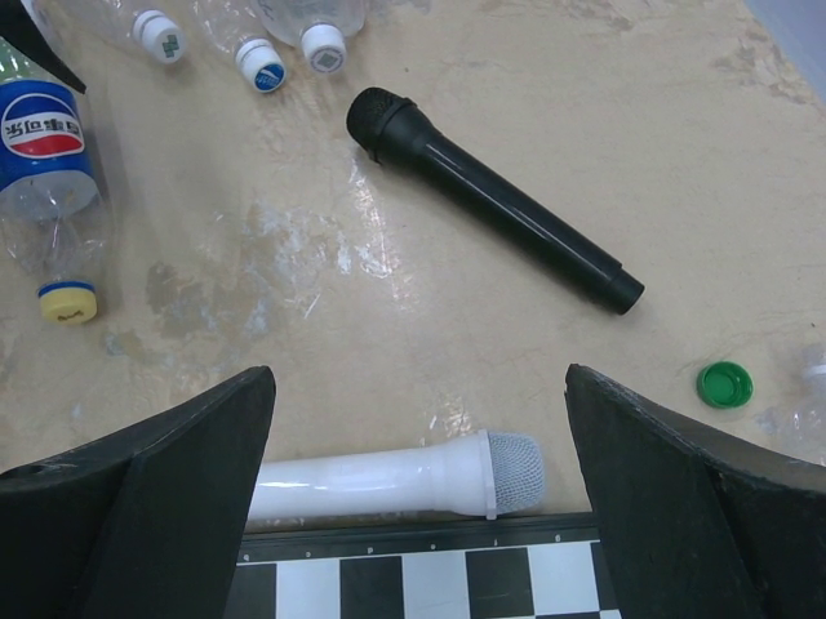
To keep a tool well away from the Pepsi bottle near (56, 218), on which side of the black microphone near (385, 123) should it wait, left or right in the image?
Right
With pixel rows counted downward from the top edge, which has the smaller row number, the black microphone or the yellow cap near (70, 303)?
The black microphone
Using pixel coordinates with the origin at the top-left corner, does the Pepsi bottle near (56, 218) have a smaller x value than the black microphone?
Yes
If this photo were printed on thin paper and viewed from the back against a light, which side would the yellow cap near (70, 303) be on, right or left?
Right
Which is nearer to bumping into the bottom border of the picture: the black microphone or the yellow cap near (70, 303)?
The yellow cap
